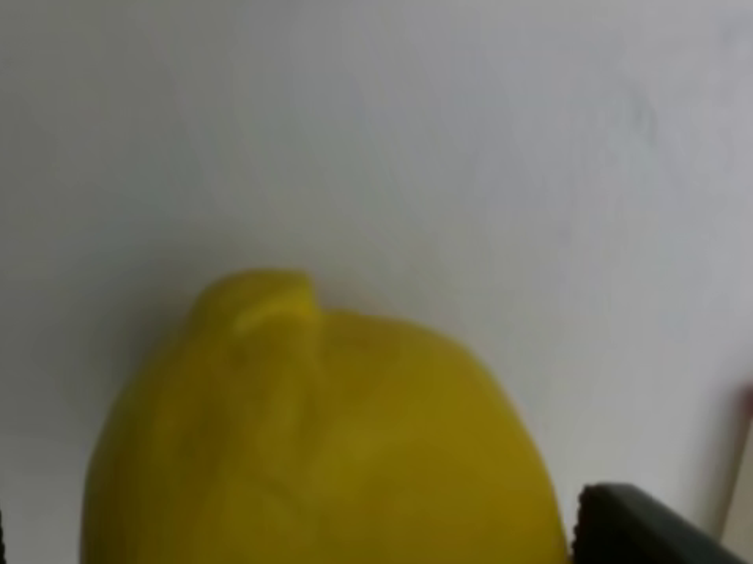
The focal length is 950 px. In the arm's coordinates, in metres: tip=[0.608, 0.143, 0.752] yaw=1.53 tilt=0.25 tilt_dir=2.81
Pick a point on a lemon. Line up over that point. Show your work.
Lemon: at (328, 490)
Where the gripper would land: (283, 522)
Gap right in the image ~ 0.001 m
Gap up in the image ~ 0.015 m
Image right, in the arm's axes = (cos(yaw), sin(yaw)) = (cos(1.53), sin(1.53)) = (0.041, 0.999)
Image up, in the arm's axes = (-sin(yaw), cos(yaw)) = (-0.999, 0.041)
Move = gap right * image right + gap up * image up = 0.001 * (0.041, 0.999) + 0.015 * (-0.999, 0.041) = (-0.015, 0.002) m
Goal = tip + move = (0.608, 0.143) + (-0.015, 0.002) = (0.593, 0.145) m
Distance to move = sqrt((-0.015)**2 + 0.002**2) = 0.015 m
Lined up before the move (within 0.02 m)? 0.015 < 0.02, so yes
